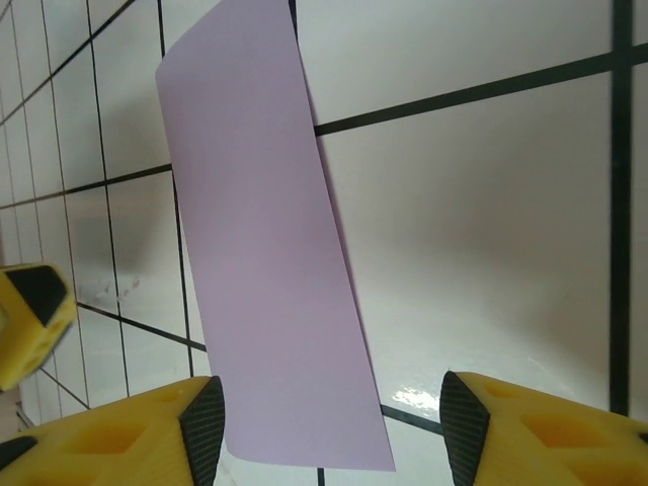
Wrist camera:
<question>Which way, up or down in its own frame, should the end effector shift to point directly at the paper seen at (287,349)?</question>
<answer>Down.</answer>
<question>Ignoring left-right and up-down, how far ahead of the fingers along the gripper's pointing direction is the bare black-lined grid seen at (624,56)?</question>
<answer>28 mm.</answer>
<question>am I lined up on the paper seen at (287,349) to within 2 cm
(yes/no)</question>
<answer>No.</answer>
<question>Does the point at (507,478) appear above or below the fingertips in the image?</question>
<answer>Below.</answer>
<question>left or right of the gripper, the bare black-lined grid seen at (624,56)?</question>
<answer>Right.</answer>
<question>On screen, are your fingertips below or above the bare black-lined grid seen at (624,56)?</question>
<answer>Below.</answer>
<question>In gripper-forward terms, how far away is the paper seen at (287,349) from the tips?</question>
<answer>66 mm.</answer>
